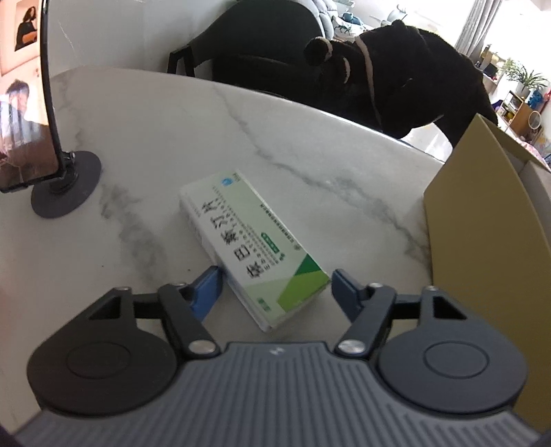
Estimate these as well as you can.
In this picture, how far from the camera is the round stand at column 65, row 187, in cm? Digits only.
18.5
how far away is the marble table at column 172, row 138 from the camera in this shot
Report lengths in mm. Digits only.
252
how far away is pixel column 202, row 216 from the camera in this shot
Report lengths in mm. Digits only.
169
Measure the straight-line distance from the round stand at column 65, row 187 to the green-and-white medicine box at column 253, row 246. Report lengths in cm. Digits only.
19.8
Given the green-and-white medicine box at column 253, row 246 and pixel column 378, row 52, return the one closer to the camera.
green-and-white medicine box at column 253, row 246
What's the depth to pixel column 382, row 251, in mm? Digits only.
208
